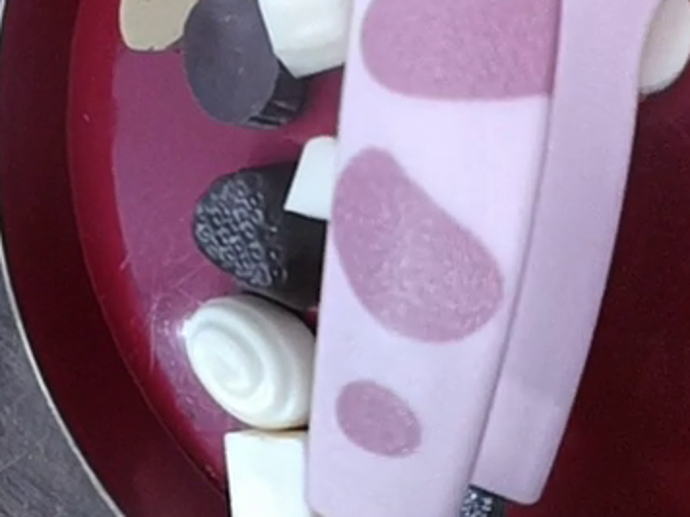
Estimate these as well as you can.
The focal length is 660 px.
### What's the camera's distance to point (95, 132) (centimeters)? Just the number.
18.4

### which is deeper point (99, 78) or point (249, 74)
point (99, 78)

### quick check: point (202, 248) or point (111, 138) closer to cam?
point (202, 248)

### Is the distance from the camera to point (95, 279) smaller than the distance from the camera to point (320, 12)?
No

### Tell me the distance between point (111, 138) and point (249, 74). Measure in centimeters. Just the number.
6.6

